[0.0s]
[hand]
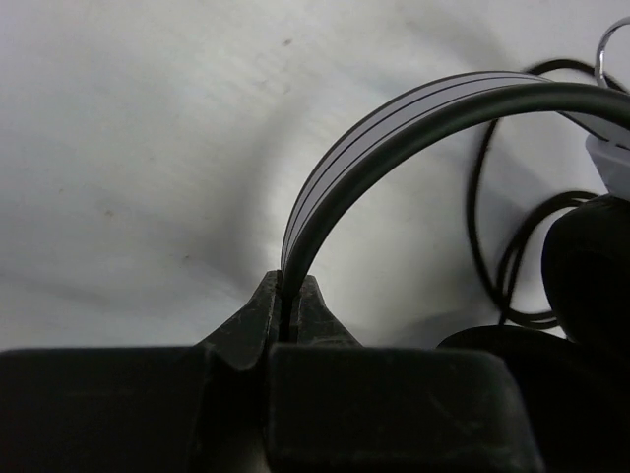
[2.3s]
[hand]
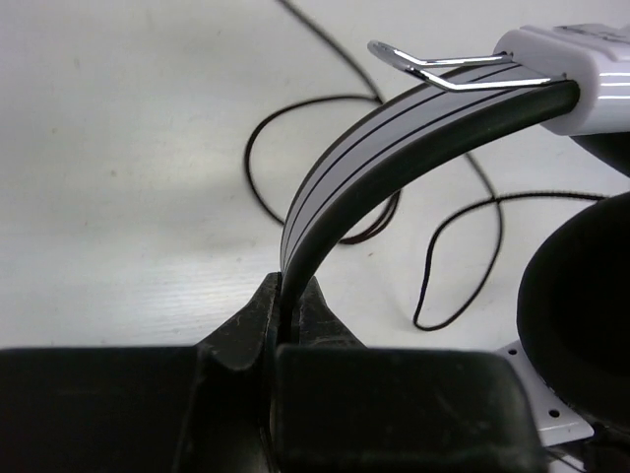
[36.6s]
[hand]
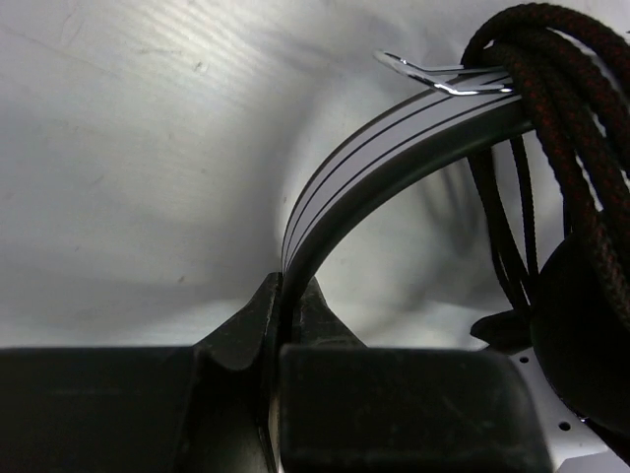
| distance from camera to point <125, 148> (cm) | 10.9 |
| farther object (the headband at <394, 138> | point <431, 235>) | point <431, 235> |
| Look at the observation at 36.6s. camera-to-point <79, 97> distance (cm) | 9.9 |
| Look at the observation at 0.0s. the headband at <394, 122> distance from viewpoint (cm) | 11.4 |
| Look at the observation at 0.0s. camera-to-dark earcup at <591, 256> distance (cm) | 16.3 |
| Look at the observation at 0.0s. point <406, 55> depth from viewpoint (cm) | 16.3 |
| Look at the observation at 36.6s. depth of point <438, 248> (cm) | 19.9 |
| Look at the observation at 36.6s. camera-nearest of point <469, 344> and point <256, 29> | point <256, 29> |
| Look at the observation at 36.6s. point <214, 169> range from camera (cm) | 12.4 |
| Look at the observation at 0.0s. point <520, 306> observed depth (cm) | 24.7 |
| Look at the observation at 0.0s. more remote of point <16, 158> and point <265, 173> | point <265, 173> |
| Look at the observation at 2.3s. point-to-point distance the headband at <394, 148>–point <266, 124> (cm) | 27.3 |
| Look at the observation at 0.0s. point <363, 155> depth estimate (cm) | 10.6 |
